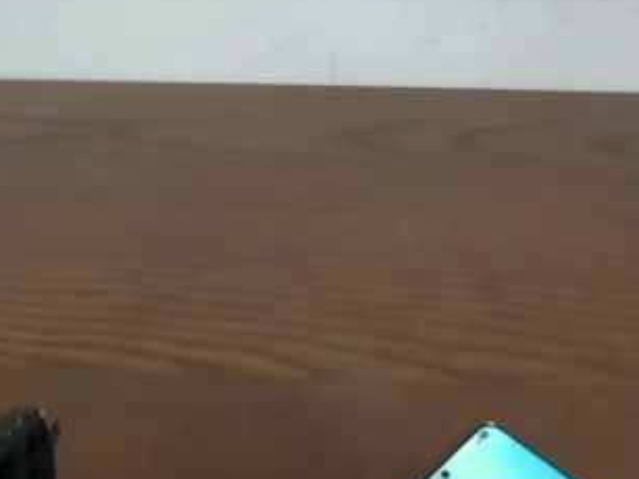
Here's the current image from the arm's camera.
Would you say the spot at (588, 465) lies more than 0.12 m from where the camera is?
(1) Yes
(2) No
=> 1
